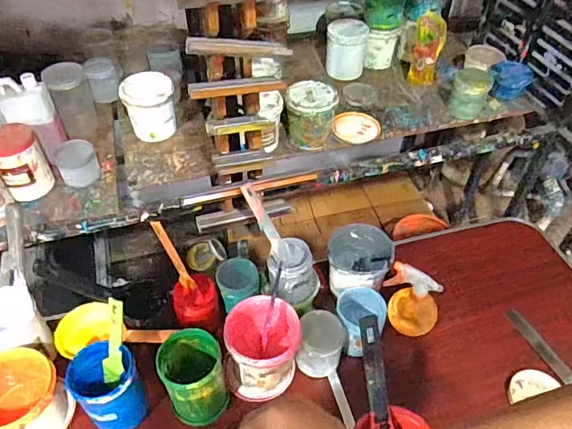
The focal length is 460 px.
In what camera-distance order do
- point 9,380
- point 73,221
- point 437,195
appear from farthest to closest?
point 437,195
point 73,221
point 9,380

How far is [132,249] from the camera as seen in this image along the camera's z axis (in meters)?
1.772

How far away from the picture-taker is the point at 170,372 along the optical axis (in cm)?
75.2

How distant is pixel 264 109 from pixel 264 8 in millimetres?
477

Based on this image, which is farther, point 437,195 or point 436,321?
point 437,195

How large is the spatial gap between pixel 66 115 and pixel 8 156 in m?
0.279

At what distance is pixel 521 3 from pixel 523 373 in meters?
1.025

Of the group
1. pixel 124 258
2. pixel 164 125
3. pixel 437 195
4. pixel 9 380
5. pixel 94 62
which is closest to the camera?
pixel 9 380

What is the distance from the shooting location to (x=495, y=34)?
56.73 inches

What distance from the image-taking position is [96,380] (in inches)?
29.45

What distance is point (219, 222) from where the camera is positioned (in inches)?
39.43

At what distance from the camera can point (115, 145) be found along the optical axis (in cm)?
118.4

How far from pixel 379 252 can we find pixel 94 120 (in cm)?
82.7

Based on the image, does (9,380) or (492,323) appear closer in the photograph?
(9,380)

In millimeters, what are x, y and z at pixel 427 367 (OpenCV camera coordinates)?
(266, 288, 873)

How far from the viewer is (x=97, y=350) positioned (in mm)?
756

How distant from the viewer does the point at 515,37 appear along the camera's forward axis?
4.452 ft

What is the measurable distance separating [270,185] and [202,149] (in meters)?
0.289

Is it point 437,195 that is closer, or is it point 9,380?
point 9,380

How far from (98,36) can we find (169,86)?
1.476 ft

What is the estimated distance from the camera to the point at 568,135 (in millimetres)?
1243

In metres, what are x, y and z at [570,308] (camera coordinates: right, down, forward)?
(0.615, 0.202, 1.003)

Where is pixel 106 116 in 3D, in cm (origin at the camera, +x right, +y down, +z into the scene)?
(-48.4, -26.4, 125.2)
